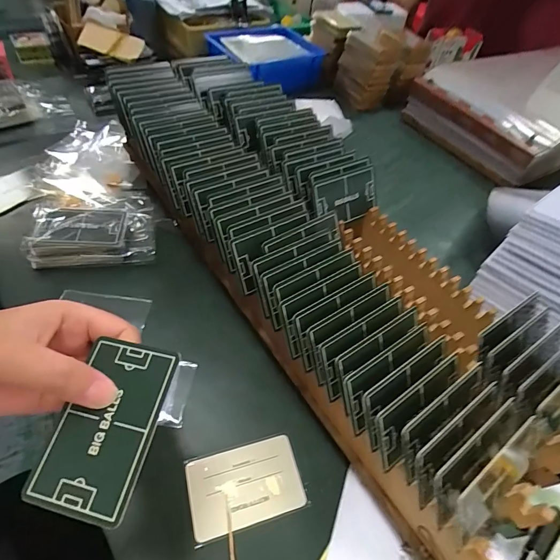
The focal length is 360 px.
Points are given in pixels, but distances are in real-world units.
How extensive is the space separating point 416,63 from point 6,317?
30.53 inches

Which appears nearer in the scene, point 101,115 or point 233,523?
point 233,523

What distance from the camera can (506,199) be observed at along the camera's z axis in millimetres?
444

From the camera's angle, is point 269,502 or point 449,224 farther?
point 449,224

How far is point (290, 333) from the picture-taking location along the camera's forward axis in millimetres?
273

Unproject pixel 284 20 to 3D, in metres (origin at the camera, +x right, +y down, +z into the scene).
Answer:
(0.010, -0.592, 0.825)

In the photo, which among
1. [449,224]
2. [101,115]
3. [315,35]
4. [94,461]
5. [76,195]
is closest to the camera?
[94,461]

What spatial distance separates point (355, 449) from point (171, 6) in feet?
3.132

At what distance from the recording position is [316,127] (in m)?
0.422

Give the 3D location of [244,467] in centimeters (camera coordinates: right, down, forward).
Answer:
(-2.9, 15.1, 29.0)

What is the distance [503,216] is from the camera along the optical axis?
436 mm

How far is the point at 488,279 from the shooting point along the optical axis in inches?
14.97

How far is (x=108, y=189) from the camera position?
0.462 m

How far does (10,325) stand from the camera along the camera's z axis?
200 millimetres

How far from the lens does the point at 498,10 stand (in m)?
0.875

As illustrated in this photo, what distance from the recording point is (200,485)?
27.8cm

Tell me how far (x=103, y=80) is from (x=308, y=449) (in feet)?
2.242

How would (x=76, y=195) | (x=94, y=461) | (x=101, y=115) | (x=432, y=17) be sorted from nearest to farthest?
1. (x=94, y=461)
2. (x=76, y=195)
3. (x=101, y=115)
4. (x=432, y=17)

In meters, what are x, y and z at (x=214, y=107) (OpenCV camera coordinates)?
(-0.083, -0.218, 0.457)

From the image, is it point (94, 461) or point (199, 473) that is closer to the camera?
point (94, 461)

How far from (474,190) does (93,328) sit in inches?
22.58

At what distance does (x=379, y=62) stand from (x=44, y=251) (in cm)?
60.6

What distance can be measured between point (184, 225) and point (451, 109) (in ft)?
1.662
